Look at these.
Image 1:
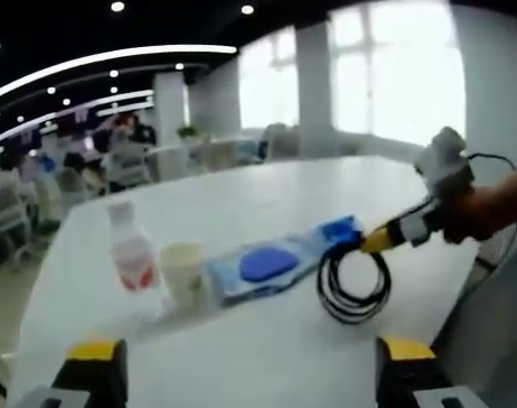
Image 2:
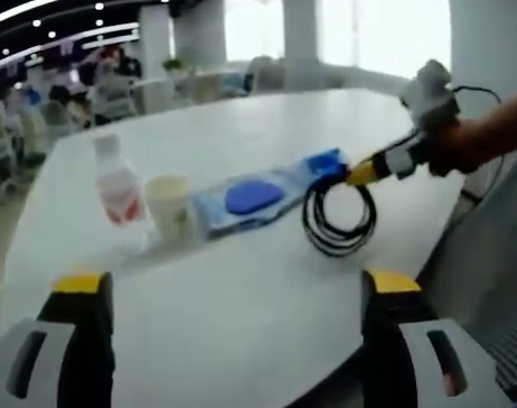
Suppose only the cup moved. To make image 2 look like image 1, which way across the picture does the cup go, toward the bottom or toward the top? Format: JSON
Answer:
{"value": "toward the bottom"}
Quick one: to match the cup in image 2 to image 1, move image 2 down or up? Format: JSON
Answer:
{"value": "down"}
